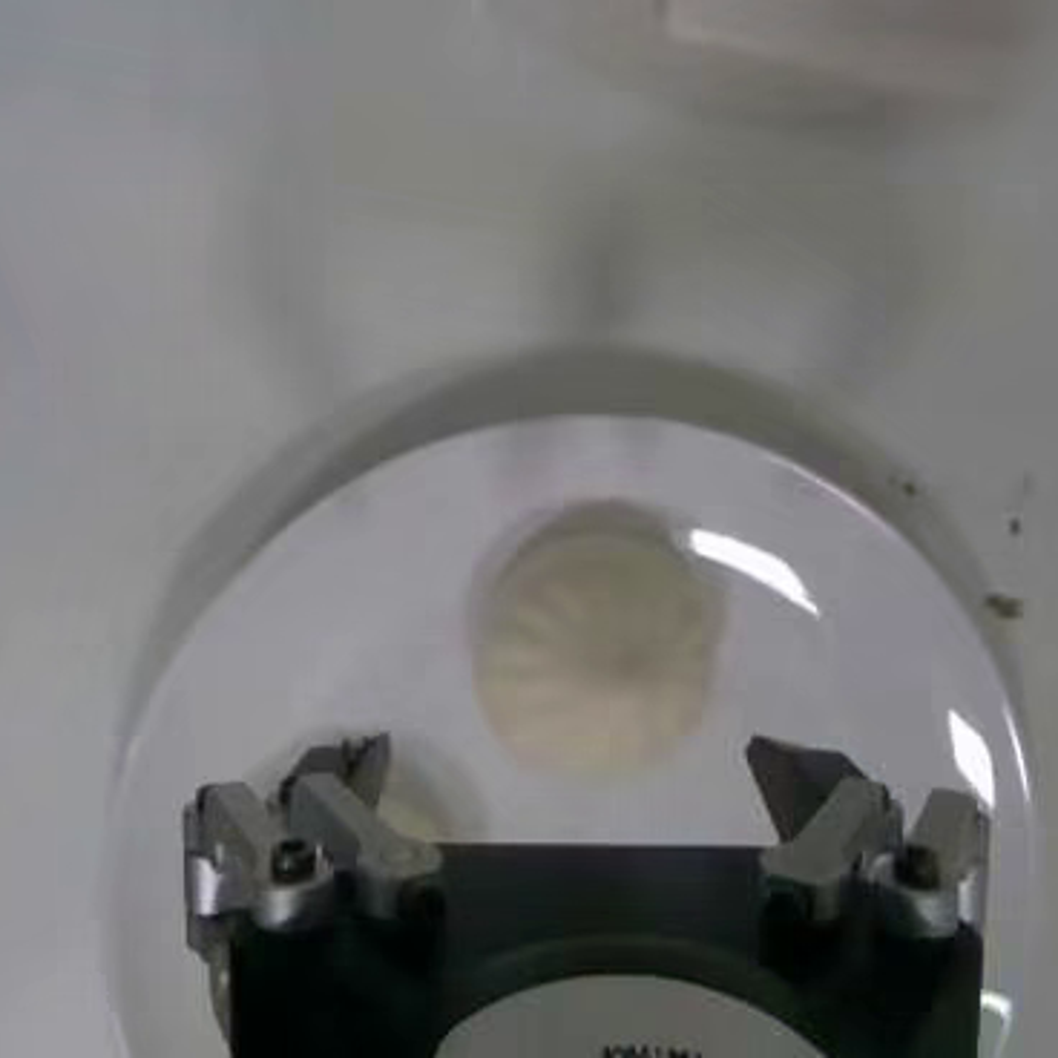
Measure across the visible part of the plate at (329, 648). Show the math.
True span ≈ 29.4 cm
Edges: (132, 738), (1018, 735)
Apparent span = √((1018 - 132)² + (738 - 735)²) = 886 px
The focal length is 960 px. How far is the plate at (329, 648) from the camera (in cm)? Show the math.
Depth = focal length × true span / apparent span = 960 × 29.4 / 886 = 31.9 cm
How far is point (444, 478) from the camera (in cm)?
29.9
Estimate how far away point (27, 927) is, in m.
0.317
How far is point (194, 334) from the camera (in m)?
0.313
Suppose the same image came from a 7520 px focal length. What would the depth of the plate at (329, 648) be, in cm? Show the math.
Depth = focal length × true span / apparent span = 7520 × 29.4 / 886 = 249.5 cm
